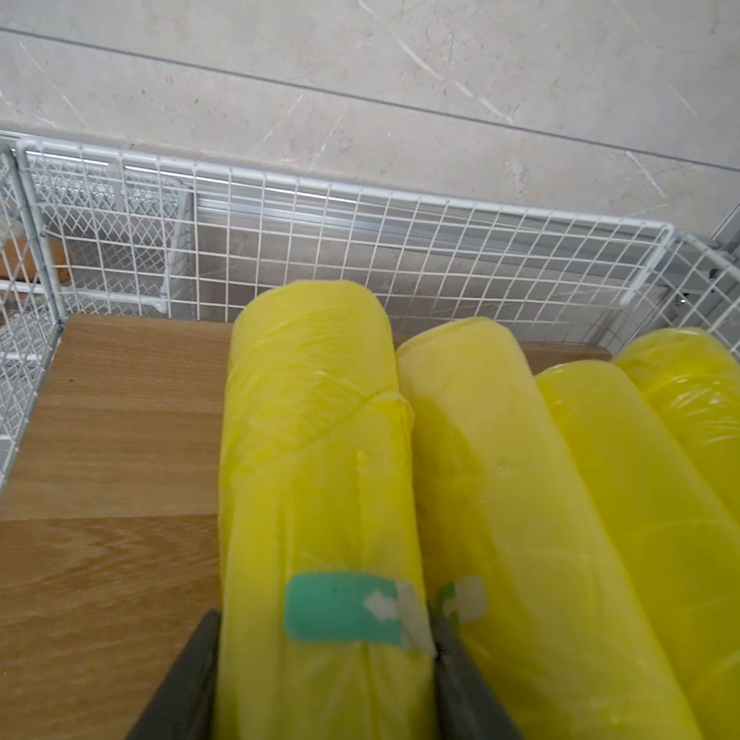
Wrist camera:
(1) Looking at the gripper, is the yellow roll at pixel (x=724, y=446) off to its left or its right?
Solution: To center on the yellow roll at pixel (x=724, y=446), the arm must translate right.
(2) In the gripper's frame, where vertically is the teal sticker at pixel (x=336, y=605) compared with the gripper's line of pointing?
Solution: In the gripper's own frame, the teal sticker at pixel (x=336, y=605)'s up/down displacement from the approach line is 2.5 centimeters up.
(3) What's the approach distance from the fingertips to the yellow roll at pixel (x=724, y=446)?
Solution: Only counting the approach direction, the yellow roll at pixel (x=724, y=446) is forward of the fingertip plane by 6.6 centimeters.
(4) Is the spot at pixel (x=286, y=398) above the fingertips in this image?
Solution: Yes.
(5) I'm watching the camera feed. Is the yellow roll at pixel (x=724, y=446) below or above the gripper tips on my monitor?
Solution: The yellow roll at pixel (x=724, y=446) appears above the gripper tips in the photo.
